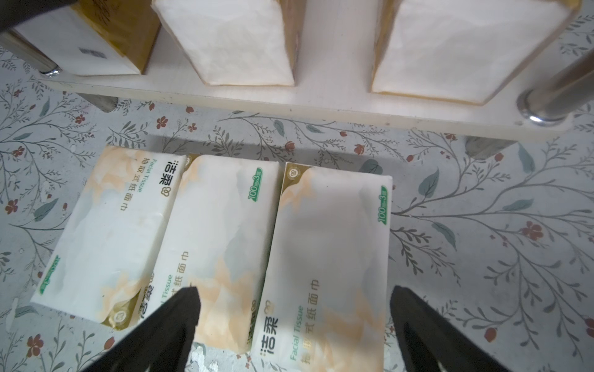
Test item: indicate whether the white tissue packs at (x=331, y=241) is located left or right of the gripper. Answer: Right, I think.
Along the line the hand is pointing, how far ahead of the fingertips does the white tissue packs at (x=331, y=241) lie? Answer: Approx. 54 mm.
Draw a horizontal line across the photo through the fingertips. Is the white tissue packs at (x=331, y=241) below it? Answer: No.
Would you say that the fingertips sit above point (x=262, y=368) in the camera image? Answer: Yes.
